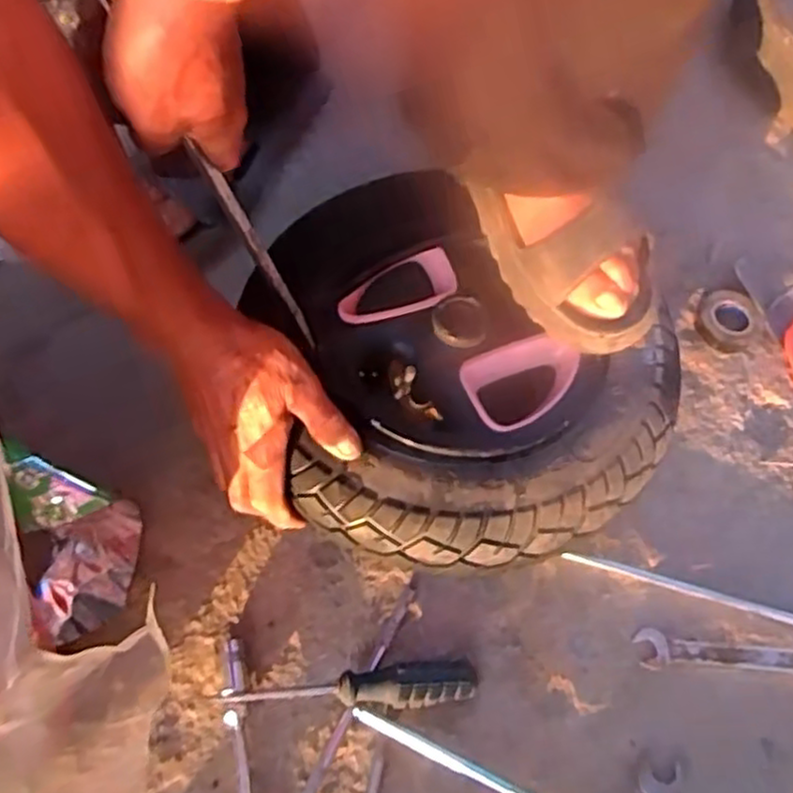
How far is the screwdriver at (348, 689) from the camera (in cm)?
50.7
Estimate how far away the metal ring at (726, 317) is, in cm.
67.5
